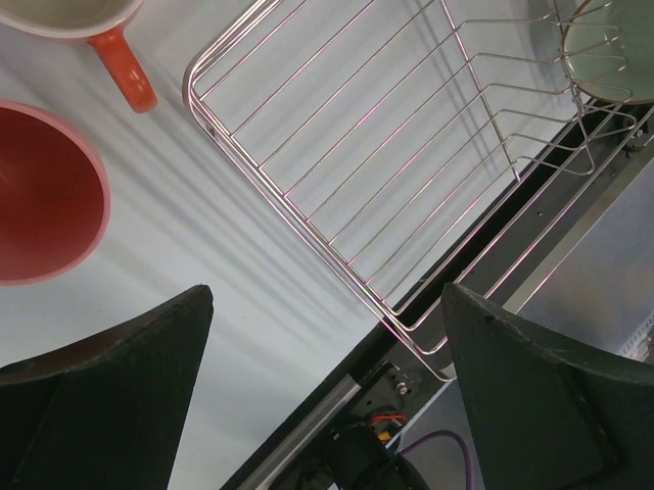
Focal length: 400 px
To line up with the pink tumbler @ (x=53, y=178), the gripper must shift left.
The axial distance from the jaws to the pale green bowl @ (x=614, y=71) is two hundred seventy-six millimetres.
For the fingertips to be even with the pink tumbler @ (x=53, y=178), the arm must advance one hundred twelve millimetres.
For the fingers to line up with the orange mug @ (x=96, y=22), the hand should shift ninety-three millimetres to the left.
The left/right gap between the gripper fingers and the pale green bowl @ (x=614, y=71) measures two hundred sixty-six millimetres to the right.
